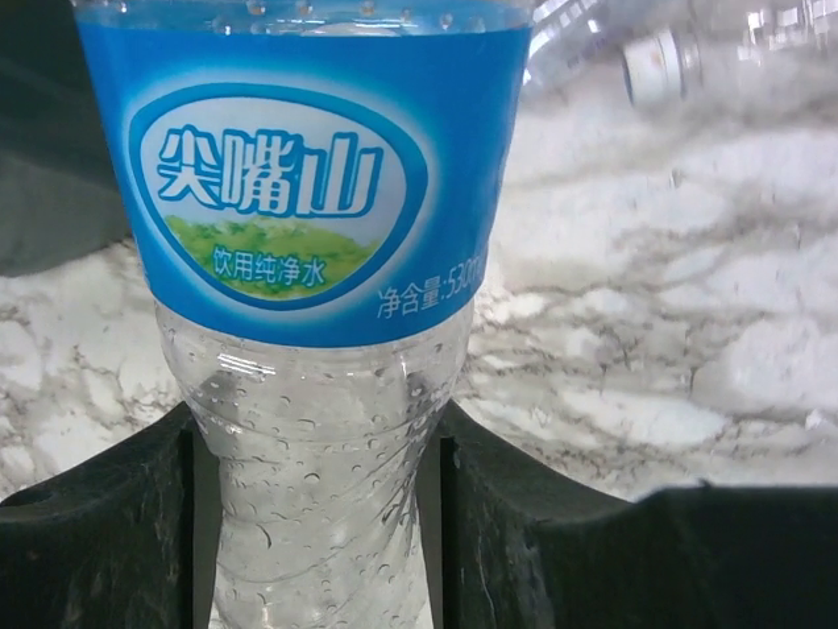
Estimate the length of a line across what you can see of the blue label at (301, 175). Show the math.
Real size ≈ 3.6 cm
Endpoints: (299, 346), (304, 37)
Size in pixels = √((304 - 299)² + (346 - 37)²) = 309 px
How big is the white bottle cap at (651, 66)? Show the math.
Real size ≈ 3.1 cm
Endpoints: (646, 37), (659, 103)
Size in pixels = √((659 - 646)² + (103 - 37)²) = 67 px
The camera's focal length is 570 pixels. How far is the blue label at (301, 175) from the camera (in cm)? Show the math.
Depth = focal length · real size / size in pixels = 570 · 3.6 / 309 = 6.6 cm
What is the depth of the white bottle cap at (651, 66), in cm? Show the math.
Depth = focal length · real size / size in pixels = 570 · 3.1 / 67 = 26.4 cm
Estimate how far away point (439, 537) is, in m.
0.099
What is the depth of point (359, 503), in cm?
9.3
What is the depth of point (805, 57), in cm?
27.9
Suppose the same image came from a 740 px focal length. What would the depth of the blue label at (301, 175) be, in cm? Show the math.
Depth = focal length · real size / size in pixels = 740 · 3.6 / 309 = 8.6 cm
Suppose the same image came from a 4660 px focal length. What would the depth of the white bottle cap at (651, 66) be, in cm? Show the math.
Depth = focal length · real size / size in pixels = 4660 · 3.1 / 67 = 215.6 cm
